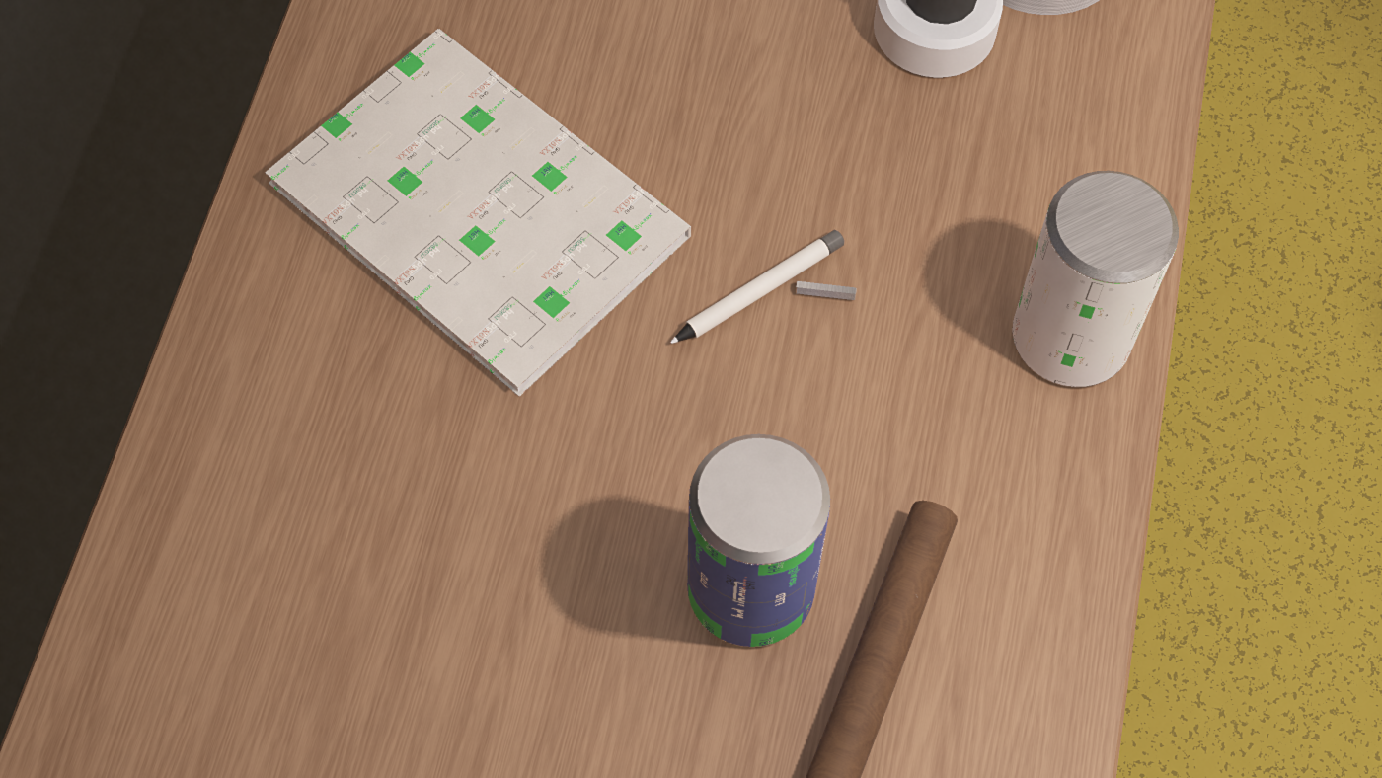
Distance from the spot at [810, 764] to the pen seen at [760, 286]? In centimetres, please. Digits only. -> 27.3
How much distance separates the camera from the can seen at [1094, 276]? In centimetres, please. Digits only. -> 98.7
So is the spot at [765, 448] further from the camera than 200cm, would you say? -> no
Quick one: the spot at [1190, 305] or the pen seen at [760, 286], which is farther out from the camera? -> spot at [1190, 305]
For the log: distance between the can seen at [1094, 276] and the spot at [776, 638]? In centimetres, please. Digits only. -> 24.1
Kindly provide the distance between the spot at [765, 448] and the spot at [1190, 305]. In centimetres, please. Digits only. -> 100.2
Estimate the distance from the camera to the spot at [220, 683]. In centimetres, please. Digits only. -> 101.3
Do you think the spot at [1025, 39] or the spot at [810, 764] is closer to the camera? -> spot at [810, 764]
